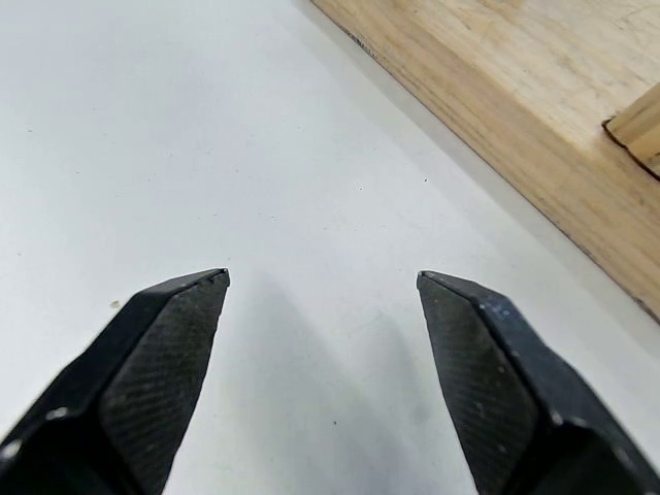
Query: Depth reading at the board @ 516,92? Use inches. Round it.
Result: 5
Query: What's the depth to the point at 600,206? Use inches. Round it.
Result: 4
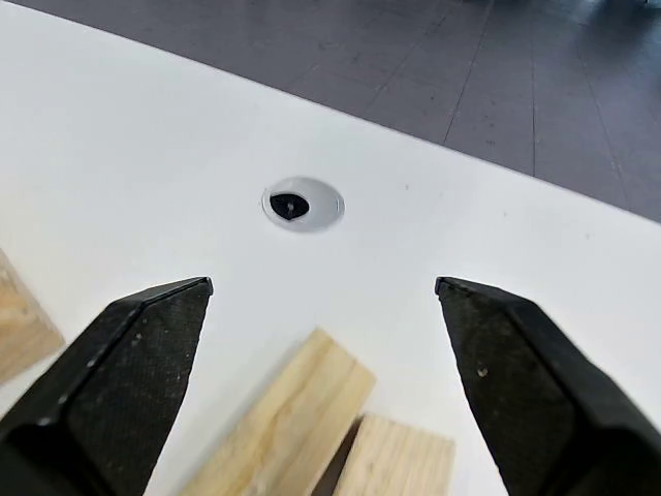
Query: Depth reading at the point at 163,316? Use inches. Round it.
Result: 3
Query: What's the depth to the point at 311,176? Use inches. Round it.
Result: 11
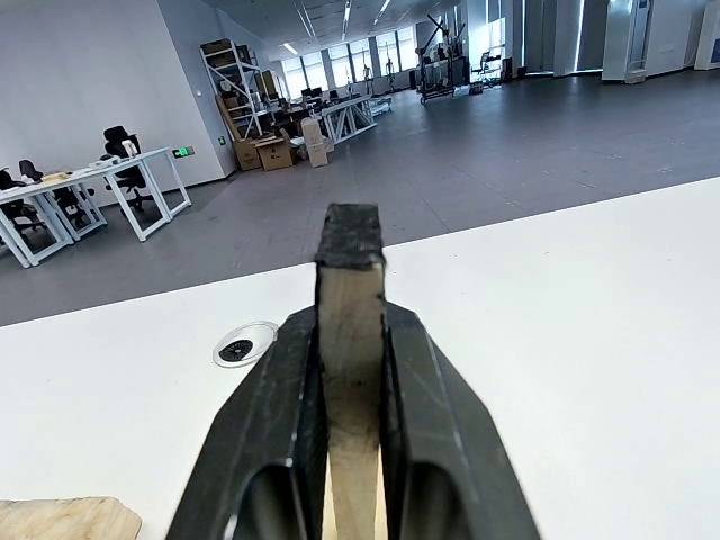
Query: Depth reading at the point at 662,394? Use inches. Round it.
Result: 7
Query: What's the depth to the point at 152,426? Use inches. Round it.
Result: 9
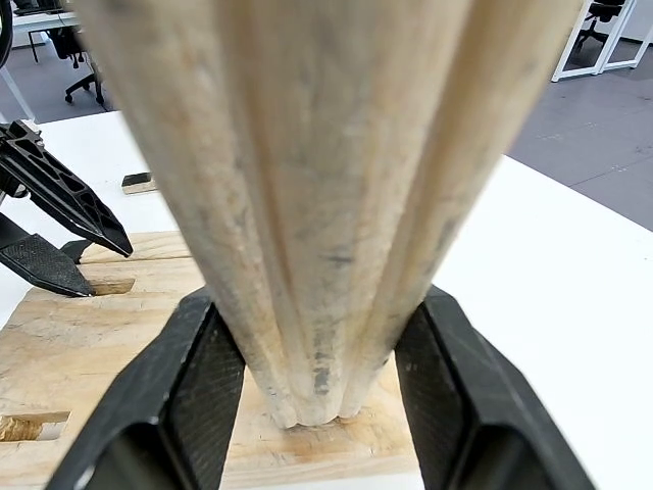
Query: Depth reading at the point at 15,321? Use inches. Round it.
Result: 7
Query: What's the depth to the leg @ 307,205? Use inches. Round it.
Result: 2
